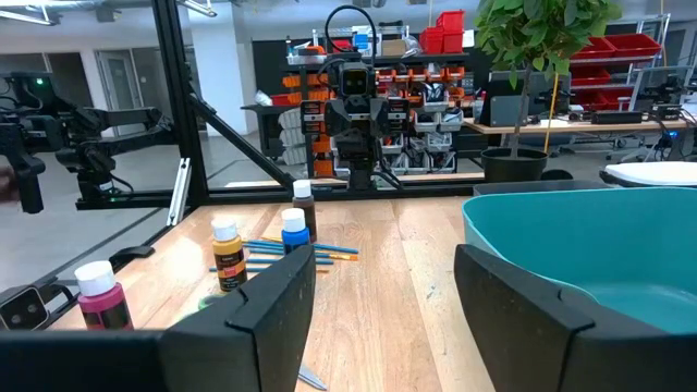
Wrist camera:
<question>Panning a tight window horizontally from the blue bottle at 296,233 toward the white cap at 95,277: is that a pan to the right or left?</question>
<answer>left</answer>
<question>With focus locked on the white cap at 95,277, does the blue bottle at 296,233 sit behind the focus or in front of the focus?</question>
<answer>behind the focus</answer>
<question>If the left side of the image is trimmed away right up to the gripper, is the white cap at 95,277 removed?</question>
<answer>yes</answer>
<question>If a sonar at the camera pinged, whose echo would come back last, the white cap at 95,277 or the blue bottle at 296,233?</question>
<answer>the blue bottle</answer>
